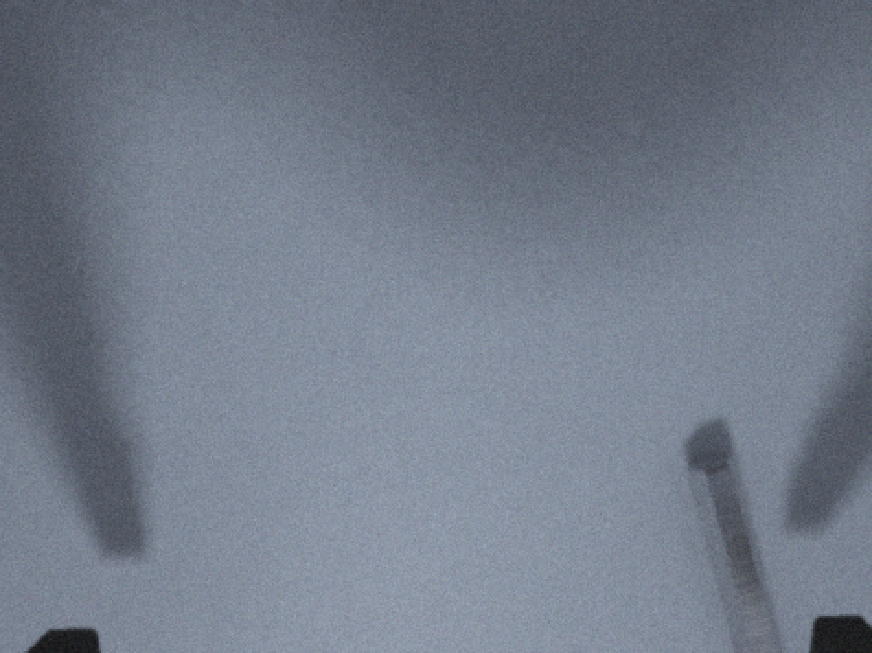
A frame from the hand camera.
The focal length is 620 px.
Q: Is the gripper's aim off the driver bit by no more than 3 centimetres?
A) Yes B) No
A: B
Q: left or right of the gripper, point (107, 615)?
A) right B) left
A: B
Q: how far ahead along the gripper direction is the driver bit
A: 1.0 centimetres
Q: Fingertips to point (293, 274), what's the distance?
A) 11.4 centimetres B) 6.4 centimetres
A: B
